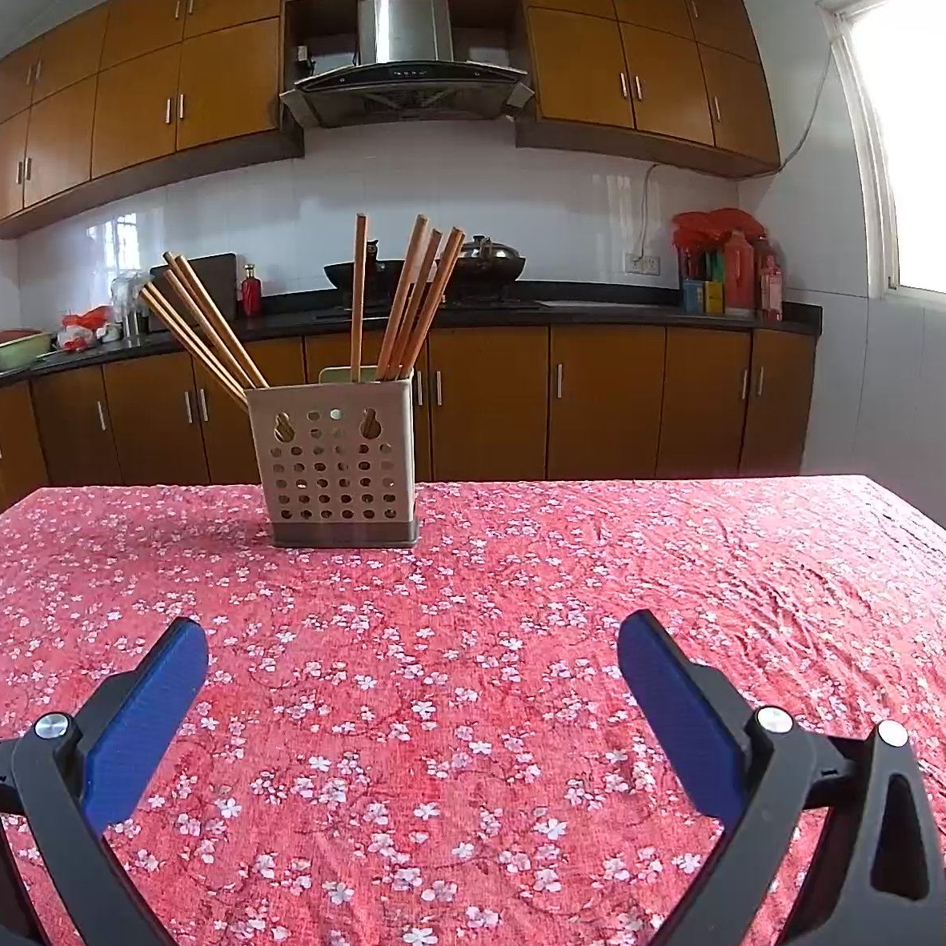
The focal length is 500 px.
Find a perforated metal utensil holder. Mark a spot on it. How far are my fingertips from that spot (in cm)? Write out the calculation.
Where the fingertips would meet: pixel (417, 613), depth ≈ 12.9 cm
Perforated metal utensil holder: pixel (332, 446), depth ≈ 39.1 cm
Ahead = object depth − fingertip depth = 39.1 − 12.9 = 26.2 cm
Right of the fingertips ≈ -6.5 cm
Down from the fingertips ≈ -6.1 cm
Total distance = √(ahead² + right² + down²) = √(26.2² + (-6.5)² + (-6.1)²) = 27.7 cm
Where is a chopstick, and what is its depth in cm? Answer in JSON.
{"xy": [407, 276], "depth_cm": 30.3}
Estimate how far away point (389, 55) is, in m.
1.326
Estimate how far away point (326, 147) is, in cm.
172.7
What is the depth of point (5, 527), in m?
0.463
